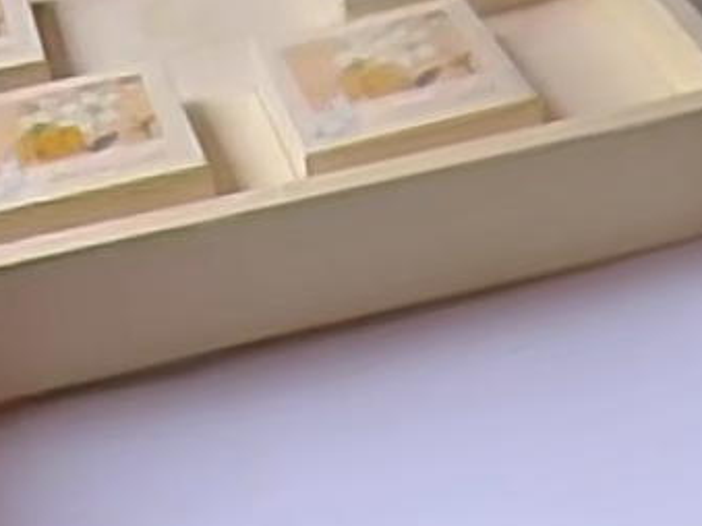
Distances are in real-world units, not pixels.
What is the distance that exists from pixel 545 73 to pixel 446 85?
5.7 cm

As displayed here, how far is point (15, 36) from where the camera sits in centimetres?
63.8

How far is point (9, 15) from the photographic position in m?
0.653

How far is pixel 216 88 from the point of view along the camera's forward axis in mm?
623

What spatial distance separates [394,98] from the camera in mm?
585

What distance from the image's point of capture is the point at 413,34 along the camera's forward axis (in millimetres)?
608

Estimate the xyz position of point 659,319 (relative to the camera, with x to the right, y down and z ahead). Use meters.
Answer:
(0.109, 0.020, 0.576)

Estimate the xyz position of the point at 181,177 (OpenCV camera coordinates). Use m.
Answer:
(-0.058, -0.029, 0.556)

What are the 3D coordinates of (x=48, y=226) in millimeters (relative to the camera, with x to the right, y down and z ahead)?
(-102, -12, 547)

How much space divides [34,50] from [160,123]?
0.288ft

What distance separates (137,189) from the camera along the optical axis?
0.551 metres

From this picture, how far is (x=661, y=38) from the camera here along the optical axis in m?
0.625

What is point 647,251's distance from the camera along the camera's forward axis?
0.607 metres

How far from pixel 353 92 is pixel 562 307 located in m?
0.110

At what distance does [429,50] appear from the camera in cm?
60.2
